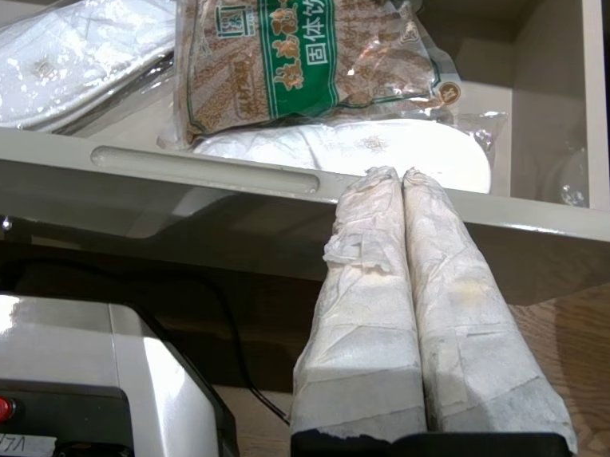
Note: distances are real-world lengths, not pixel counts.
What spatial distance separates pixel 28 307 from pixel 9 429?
12.9 centimetres

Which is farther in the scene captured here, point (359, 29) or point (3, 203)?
point (359, 29)

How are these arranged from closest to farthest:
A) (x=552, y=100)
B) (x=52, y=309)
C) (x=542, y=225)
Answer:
(x=542, y=225)
(x=552, y=100)
(x=52, y=309)

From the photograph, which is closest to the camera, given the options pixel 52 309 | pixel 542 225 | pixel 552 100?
pixel 542 225

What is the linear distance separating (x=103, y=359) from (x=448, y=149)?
0.436 m

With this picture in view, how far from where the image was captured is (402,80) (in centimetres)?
48.6

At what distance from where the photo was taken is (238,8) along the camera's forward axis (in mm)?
432

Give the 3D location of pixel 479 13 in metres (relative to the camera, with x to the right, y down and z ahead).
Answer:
(0.188, -0.232, 0.535)

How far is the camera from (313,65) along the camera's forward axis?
1.523 feet

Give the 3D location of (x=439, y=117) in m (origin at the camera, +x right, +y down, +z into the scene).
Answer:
(0.130, -0.107, 0.486)

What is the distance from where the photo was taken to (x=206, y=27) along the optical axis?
0.438 meters

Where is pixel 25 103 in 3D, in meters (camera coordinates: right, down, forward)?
(-0.246, -0.111, 0.480)

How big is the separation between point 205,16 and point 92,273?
56.8 cm

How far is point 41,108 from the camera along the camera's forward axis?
48.0cm

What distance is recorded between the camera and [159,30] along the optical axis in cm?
50.4

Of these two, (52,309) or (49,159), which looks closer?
(49,159)

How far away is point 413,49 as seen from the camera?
474 millimetres

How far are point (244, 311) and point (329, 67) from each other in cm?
50.2

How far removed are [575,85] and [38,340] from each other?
596mm

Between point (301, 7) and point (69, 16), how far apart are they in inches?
8.85

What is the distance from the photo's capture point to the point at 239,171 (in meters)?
0.271

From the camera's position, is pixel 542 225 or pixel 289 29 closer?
pixel 542 225

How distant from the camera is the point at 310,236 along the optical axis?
0.322 meters
